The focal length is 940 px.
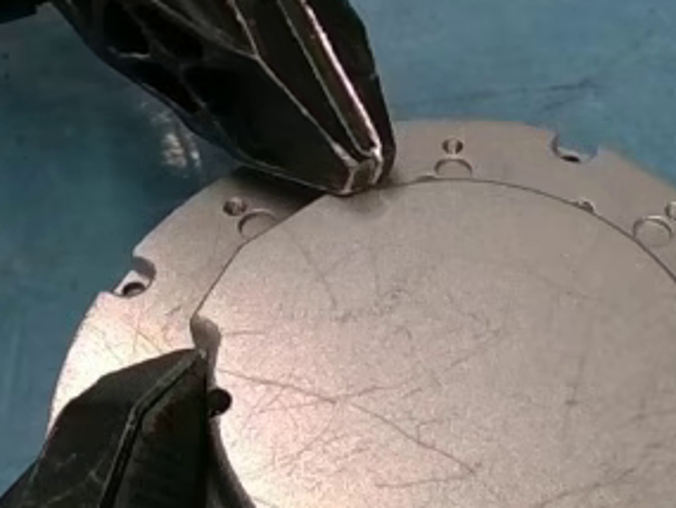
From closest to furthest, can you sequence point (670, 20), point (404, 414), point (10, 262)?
1. point (404, 414)
2. point (10, 262)
3. point (670, 20)

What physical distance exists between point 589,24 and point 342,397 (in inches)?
5.44

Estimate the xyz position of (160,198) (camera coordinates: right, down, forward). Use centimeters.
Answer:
(-3.4, -1.1, 18.3)

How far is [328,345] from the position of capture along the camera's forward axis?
10.2 centimetres

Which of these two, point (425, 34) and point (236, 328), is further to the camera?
point (425, 34)

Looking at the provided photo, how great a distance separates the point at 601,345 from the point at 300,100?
44 millimetres

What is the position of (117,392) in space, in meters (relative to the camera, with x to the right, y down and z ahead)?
(-0.021, 0.013, 0.088)

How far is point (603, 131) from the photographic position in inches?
7.23

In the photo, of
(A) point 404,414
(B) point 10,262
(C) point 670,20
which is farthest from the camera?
(C) point 670,20

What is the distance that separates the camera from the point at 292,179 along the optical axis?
0.118 m

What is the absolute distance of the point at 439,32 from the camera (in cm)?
20.9

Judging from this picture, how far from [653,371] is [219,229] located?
5.6 centimetres

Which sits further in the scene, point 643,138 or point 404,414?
point 643,138

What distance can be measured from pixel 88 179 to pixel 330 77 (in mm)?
91

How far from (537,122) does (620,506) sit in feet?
0.367

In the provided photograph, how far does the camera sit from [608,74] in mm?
195

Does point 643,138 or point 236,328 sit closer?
point 236,328

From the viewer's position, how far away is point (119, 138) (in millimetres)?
196

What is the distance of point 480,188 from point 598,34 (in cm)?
10.5

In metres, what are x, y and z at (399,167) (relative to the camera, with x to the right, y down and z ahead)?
(0.008, -0.011, 0.124)

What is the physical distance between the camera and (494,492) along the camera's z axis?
9.0 centimetres

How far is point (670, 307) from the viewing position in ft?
0.335

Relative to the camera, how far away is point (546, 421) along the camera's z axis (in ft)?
0.310
